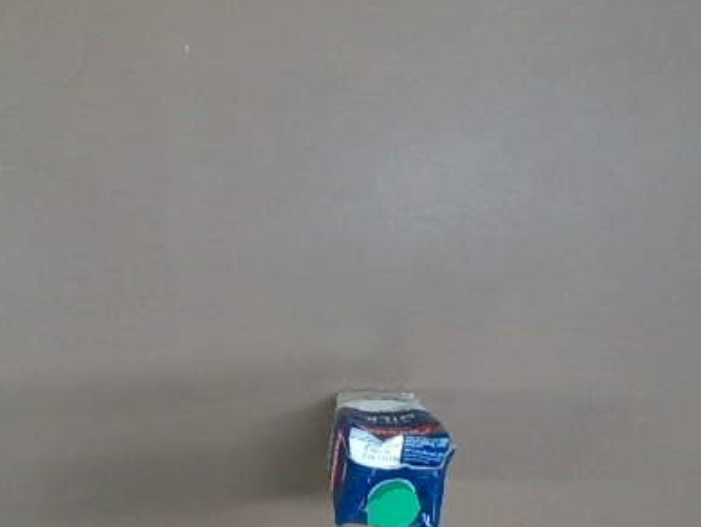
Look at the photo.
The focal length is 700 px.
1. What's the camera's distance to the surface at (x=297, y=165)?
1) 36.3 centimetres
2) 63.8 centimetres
2) 63.8 centimetres
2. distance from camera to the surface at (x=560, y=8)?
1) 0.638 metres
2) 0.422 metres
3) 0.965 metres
1) 0.638 metres
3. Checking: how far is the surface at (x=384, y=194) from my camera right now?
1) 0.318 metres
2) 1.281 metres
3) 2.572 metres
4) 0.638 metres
4) 0.638 metres
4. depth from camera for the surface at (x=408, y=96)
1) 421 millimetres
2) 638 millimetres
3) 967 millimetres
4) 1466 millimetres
2) 638 millimetres
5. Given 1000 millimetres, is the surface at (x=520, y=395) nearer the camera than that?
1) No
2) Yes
2) Yes
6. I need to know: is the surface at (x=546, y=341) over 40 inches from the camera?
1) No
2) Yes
1) No
